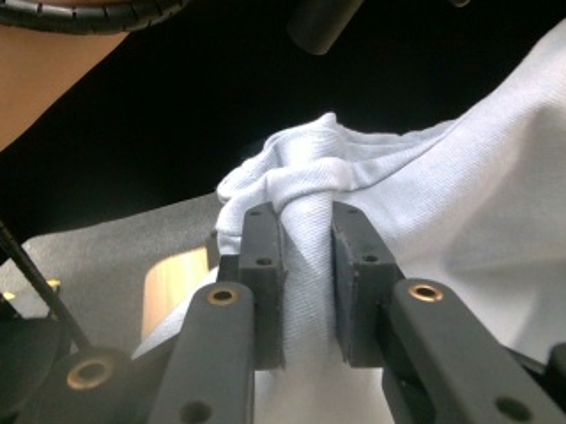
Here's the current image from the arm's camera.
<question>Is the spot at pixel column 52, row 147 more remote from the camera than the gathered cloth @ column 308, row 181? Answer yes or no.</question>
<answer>Yes.</answer>
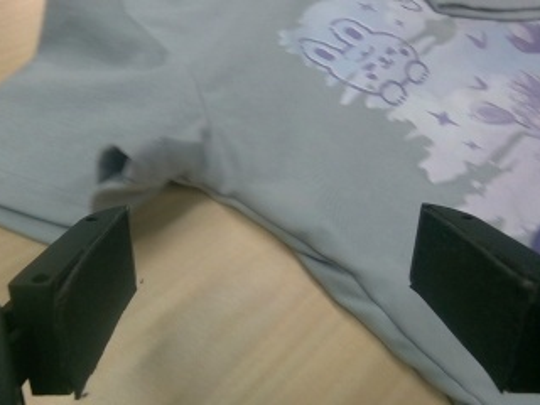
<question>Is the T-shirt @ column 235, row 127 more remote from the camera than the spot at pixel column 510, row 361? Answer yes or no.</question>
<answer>Yes.</answer>
